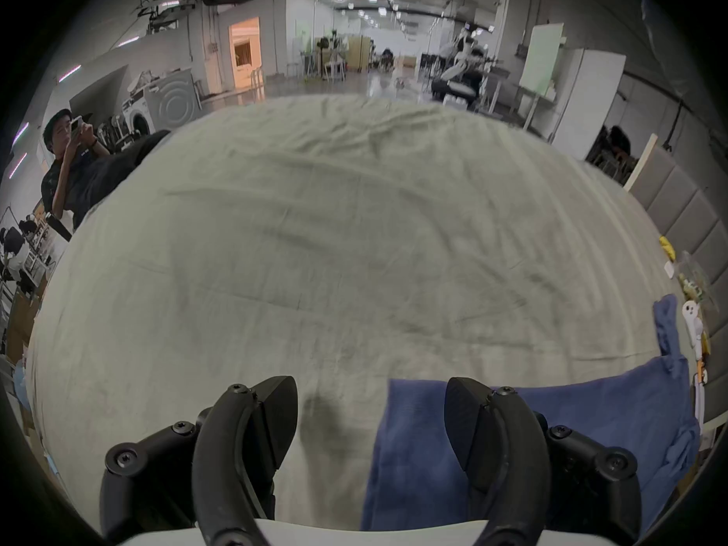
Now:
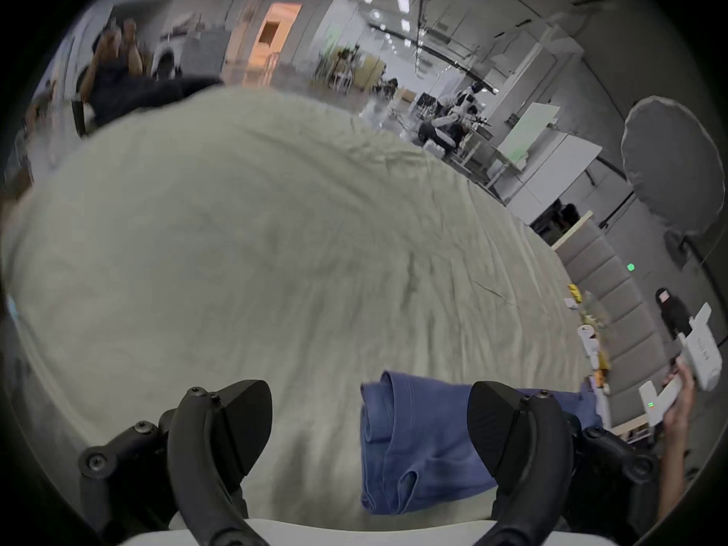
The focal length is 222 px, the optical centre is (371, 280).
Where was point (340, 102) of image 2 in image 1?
[340, 89]
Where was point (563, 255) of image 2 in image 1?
[640, 196]
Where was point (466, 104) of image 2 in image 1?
[467, 47]
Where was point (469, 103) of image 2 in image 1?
[470, 45]
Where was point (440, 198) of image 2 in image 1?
[481, 169]
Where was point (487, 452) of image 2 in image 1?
on the gripper
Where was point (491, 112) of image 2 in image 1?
[497, 50]
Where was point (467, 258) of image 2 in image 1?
[556, 295]
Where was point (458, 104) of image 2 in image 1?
[460, 49]
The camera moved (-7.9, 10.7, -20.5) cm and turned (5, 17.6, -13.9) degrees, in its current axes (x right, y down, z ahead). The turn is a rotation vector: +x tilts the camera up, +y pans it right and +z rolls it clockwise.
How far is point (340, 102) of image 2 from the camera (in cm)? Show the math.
Match in image 1: (340, 89)
Lens distortion: too large to triangulate
Depth by eye: about 291.2 cm
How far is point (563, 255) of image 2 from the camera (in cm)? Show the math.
Match in image 1: (640, 196)
Lens distortion: too large to triangulate
Depth by eye: about 103.7 cm
